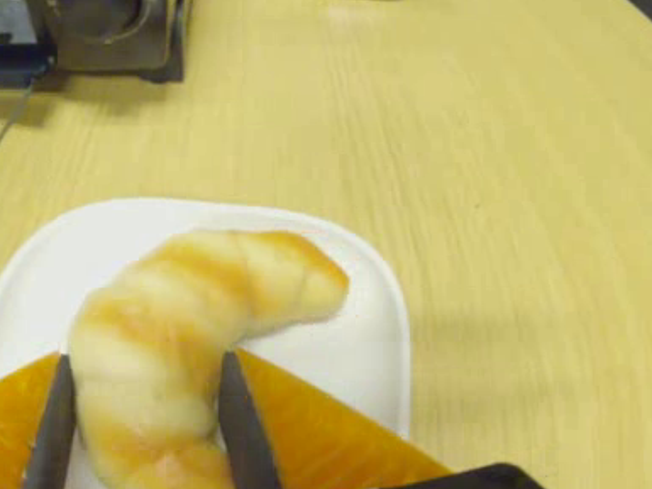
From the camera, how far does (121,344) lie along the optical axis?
5.11 inches

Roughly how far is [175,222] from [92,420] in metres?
0.094

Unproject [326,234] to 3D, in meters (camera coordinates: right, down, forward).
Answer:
(0.000, -0.004, 0.195)

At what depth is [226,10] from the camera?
1.041ft

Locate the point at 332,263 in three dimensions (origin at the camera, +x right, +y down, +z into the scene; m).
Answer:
(0.002, 0.007, 0.177)

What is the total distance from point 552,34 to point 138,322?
1.164ft

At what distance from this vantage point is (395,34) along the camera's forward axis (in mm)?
317

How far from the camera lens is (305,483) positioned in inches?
3.78

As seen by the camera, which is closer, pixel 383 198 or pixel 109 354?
pixel 109 354

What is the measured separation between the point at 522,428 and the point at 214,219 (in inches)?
5.55

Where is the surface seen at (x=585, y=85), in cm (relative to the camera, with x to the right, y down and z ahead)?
(17.2, -9.9, 30.5)

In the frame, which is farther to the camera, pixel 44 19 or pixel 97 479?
pixel 44 19

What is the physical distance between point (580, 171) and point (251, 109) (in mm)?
171

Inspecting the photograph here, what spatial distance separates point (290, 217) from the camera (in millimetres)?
197

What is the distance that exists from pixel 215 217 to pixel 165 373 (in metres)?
0.081

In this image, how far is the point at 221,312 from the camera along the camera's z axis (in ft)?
0.489

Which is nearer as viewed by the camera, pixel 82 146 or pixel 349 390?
pixel 349 390

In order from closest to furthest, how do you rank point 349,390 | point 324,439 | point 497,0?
point 324,439 → point 349,390 → point 497,0

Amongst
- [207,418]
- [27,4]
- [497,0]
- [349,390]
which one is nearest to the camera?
[207,418]

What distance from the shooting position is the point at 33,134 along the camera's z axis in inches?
8.79

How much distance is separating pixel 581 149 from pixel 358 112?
124 millimetres

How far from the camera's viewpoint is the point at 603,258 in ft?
0.713

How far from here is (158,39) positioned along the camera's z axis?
0.231 metres
